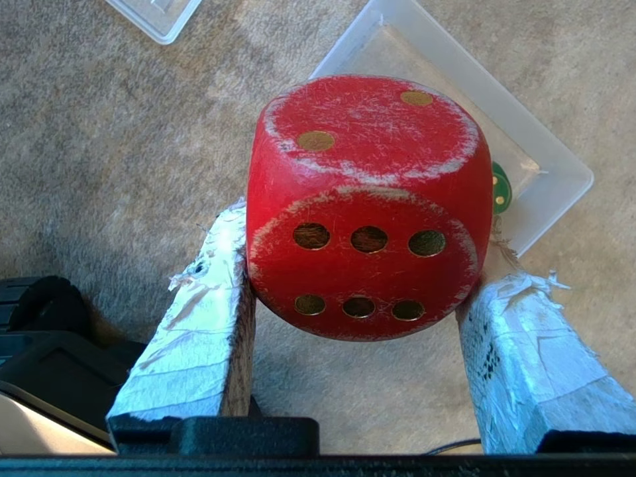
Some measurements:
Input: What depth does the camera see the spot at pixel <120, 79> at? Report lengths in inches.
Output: 17.7 inches or so.
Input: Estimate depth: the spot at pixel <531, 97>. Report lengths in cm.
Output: Maybe 44.8 centimetres.
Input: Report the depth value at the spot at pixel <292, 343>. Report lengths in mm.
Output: Looks like 526 millimetres.
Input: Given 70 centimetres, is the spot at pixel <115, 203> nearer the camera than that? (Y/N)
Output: Y.
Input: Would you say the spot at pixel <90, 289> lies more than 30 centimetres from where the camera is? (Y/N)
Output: Y.
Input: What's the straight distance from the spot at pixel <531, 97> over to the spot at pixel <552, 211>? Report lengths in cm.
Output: About 12.5 centimetres apart.
